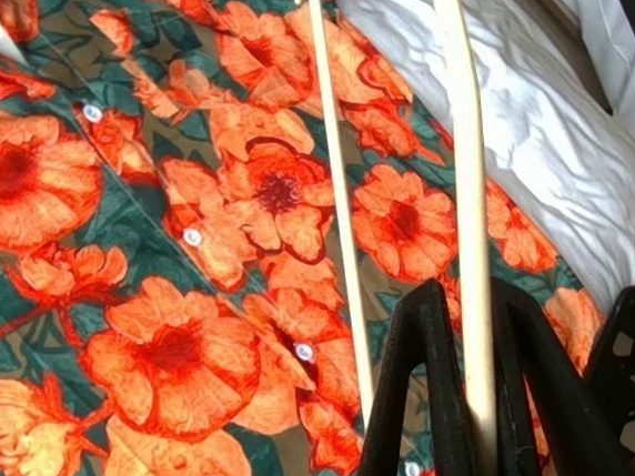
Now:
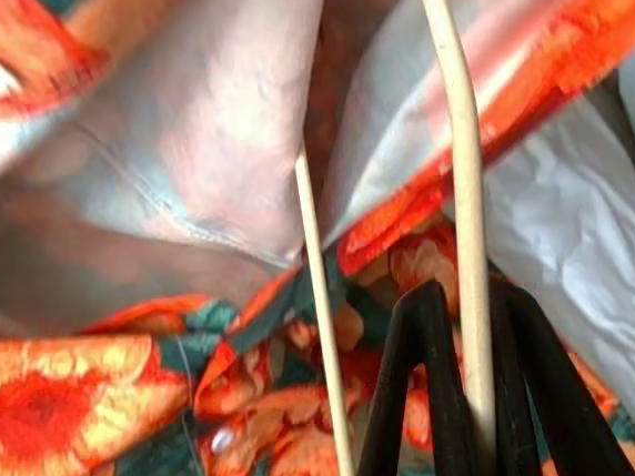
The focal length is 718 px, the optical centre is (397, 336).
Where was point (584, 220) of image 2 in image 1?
[532, 118]
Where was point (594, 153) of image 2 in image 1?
[543, 66]
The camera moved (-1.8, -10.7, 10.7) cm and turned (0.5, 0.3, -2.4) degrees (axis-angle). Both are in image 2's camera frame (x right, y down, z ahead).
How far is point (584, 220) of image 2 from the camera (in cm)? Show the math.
In image 1: (532, 118)
Lens distortion: small
With the camera's turn undone = (532, 118) rotated by (-0.5, -0.3, 2.4) degrees = (537, 131)
Parallax in y = 131 − 220 = -89 px
Pixels from centre = 131 − 336 = -205 px
Depth = (focal length × move down − pixels from centre × move ahead) / parallax = (718 × (-10.7) − (-205) × 10.7) / (-89) = (-7682.6 − (-2193.5)) / (-89) = -5489.1 / (-89) = 61.7 cm
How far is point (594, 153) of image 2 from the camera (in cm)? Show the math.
In image 1: (543, 66)
Lens distortion: small
With the camera's turn undone = (543, 66) rotated by (-0.5, -0.3, 2.4) degrees = (550, 80)
Parallax in y = 80 − 153 = -73 px
Pixels from centre = 80 − 336 = -256 px
Depth = (focal length × move down − pixels from centre × move ahead) / parallax = (718 × (-10.7) − (-256) × 10.7) / (-73) = (-7682.6 − (-2739.2)) / (-73) = -4943.4 / (-73) = 67.7 cm
